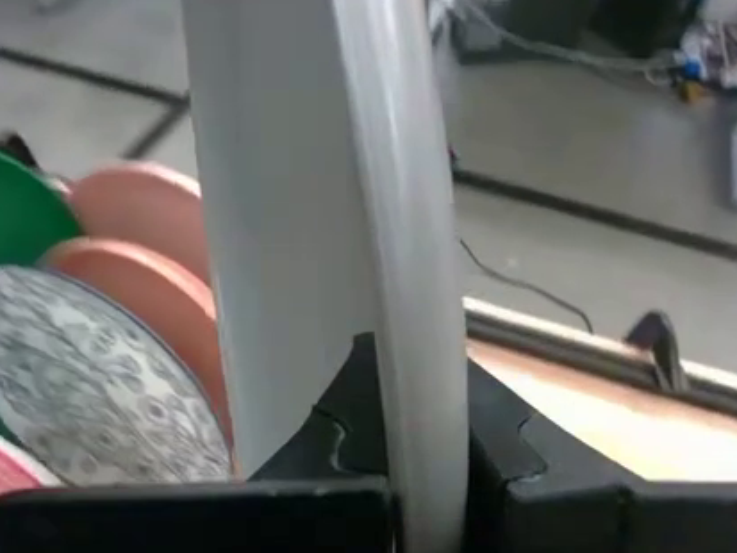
Range to pixel (489, 52)?
2.17 meters or so.
Camera-wise, pixel (600, 320) or pixel (582, 181), which is closer?
Going with pixel (600, 320).
Between pixel (712, 134) and pixel (725, 277), which is at greater depth?
Pixel (712, 134) is further away.
What's the distance from my viewpoint to pixel (680, 302)?
Close to 1.57 meters.
Report the point-to-point distance between pixel (175, 116) and pixel (725, 277).
Somewhere around 1.81 meters.
Estimate how far from the lens pixel (175, 116) is.
Looks like 2.02 meters.
How long would a straight line from pixel (680, 302) to pixel (582, 181) be?
Close to 0.50 meters.
